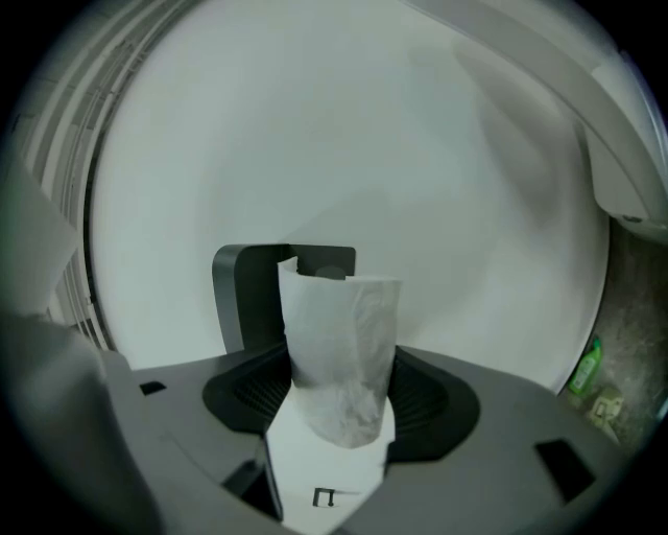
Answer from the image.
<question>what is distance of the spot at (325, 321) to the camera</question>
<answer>6.9 centimetres</answer>
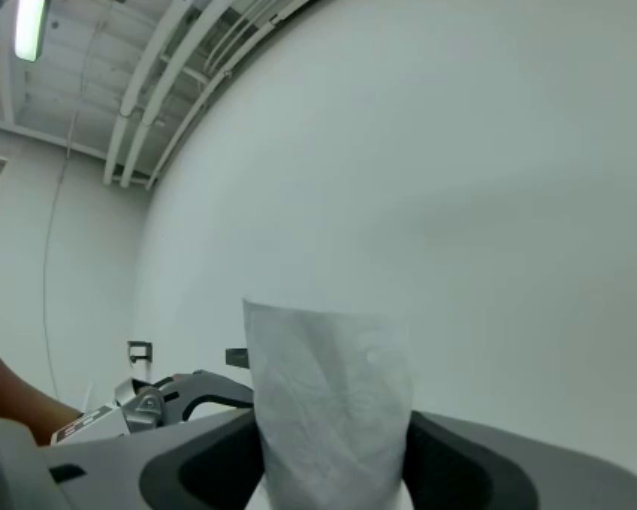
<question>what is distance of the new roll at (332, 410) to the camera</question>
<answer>7.4 centimetres</answer>
